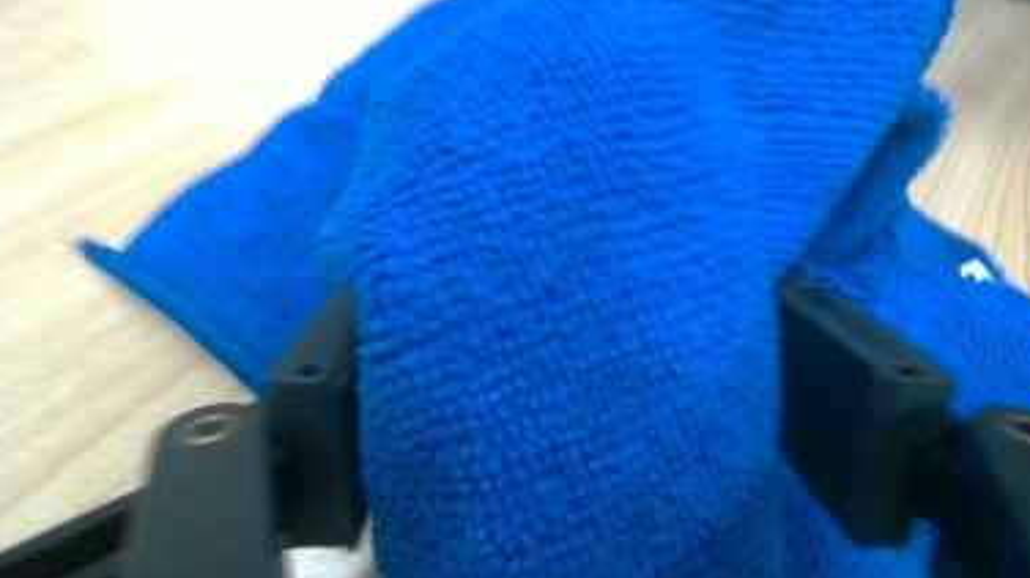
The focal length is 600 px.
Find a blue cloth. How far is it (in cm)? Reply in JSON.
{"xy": [634, 132], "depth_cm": 7.1}
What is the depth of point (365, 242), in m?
0.069
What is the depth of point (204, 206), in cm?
13.5
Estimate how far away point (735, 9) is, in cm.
8.0
